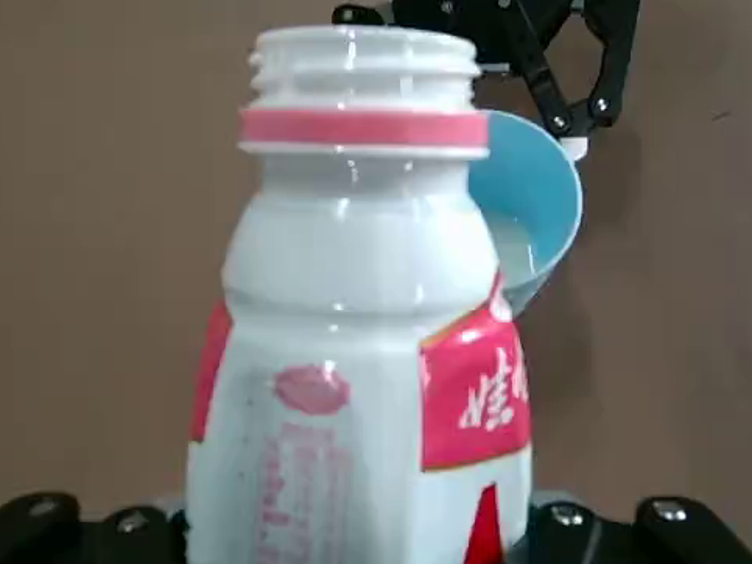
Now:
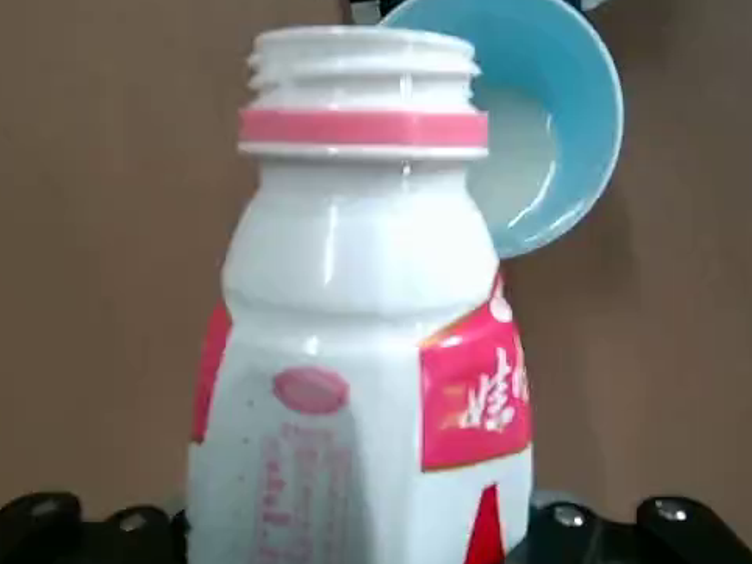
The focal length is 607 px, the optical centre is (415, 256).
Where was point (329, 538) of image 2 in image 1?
moved
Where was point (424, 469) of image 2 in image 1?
moved
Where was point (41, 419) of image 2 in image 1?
[34, 474]
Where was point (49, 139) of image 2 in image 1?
[126, 229]
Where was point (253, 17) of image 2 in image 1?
hidden
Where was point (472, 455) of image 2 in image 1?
moved
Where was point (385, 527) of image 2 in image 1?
moved
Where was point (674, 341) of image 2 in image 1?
[645, 462]
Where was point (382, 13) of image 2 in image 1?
hidden
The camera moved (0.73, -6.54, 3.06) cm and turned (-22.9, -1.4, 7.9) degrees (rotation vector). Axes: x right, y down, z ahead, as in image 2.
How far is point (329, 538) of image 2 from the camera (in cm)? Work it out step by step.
Match in image 1: it moved, so can't triangulate
Depth by eye ≈ 8.4 cm
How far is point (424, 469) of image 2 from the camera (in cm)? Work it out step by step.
Match in image 1: it moved, so can't triangulate
Depth by eye ≈ 8.4 cm
